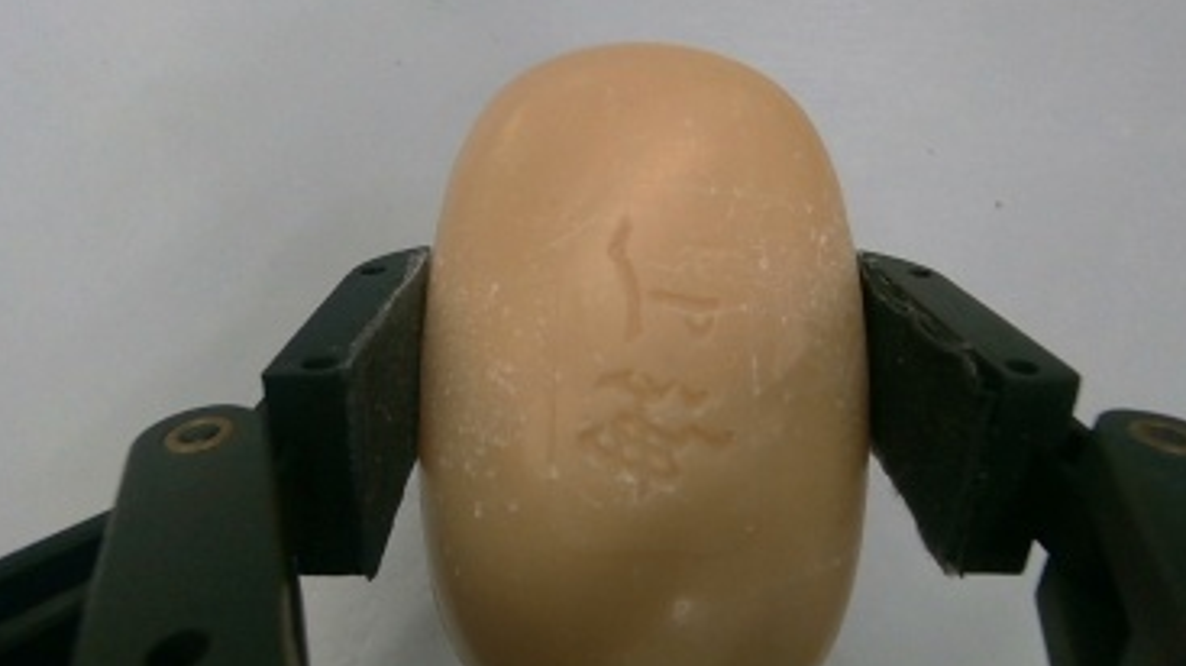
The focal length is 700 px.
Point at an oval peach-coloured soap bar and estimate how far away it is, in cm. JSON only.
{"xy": [644, 451], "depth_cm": 7.7}
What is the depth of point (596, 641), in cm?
7.7
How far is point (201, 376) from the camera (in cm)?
14.9
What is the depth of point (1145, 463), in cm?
6.6
